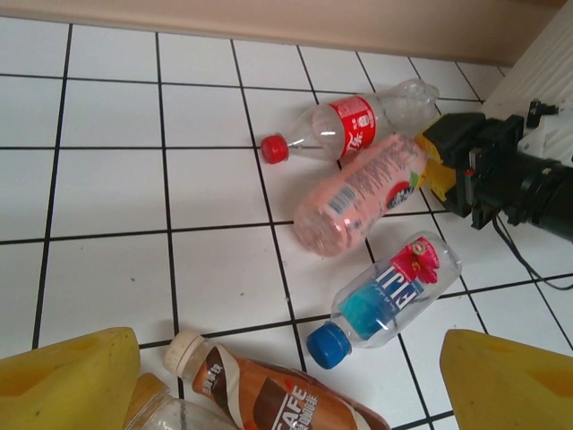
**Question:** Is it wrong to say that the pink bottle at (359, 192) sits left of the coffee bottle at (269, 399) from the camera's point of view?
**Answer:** yes

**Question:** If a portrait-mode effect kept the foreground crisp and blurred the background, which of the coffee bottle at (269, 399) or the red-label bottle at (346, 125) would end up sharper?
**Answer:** the coffee bottle

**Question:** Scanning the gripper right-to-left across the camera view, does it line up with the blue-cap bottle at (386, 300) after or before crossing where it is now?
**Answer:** before

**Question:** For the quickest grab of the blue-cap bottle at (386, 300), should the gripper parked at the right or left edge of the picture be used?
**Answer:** right

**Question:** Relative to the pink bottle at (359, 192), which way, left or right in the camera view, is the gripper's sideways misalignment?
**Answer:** left

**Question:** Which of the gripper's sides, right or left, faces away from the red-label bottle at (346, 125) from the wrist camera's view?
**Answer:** left

